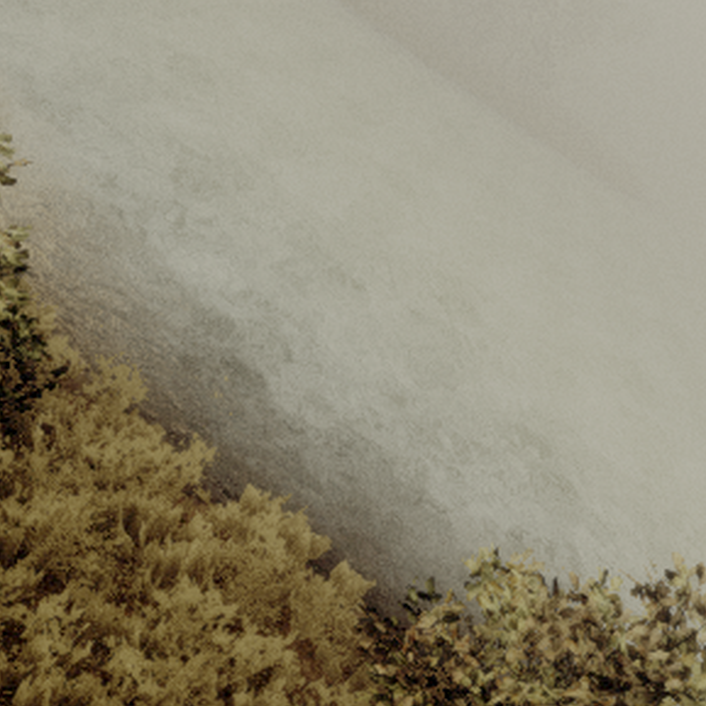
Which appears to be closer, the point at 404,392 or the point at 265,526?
the point at 265,526

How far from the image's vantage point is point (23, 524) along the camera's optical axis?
515 cm

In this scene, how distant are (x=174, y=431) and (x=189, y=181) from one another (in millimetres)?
6424

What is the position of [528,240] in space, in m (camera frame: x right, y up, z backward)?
(5.36, 3.21, -24.00)

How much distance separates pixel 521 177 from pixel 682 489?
65.3 feet

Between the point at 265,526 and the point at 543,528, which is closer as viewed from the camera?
the point at 265,526

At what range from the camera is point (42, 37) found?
14.5 m

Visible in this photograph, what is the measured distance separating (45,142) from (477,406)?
22.5 ft

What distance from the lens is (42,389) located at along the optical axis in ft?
19.5

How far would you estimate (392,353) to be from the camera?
11.9 m

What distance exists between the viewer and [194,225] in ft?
38.5

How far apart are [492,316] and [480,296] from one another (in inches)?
29.9

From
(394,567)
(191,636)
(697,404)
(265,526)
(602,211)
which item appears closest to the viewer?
(191,636)

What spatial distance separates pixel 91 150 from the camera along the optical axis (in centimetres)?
1188

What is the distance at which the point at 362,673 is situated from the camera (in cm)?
572

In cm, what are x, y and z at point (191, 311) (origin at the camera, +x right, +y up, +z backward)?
(-184, 40, -962)

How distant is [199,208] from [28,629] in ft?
27.6

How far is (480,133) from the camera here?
34280 millimetres

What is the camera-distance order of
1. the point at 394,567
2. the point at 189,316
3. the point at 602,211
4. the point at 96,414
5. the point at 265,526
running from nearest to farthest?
the point at 265,526
the point at 96,414
the point at 394,567
the point at 189,316
the point at 602,211

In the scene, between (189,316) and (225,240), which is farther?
(225,240)

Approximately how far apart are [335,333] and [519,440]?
3.22 m
